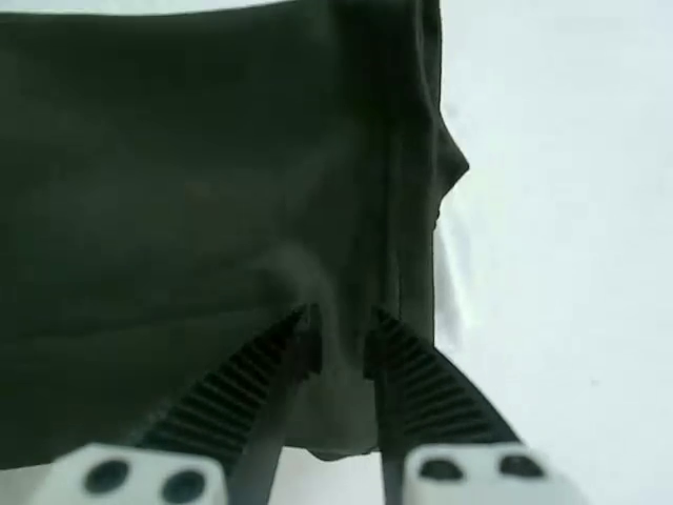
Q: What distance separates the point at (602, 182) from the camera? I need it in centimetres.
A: Roughly 26.0 centimetres
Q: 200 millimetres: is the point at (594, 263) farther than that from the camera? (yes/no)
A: Yes
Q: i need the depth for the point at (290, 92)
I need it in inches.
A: Roughly 8.7 inches
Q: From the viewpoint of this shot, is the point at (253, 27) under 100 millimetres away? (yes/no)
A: No
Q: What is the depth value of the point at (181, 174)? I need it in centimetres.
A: Roughly 20.9 centimetres
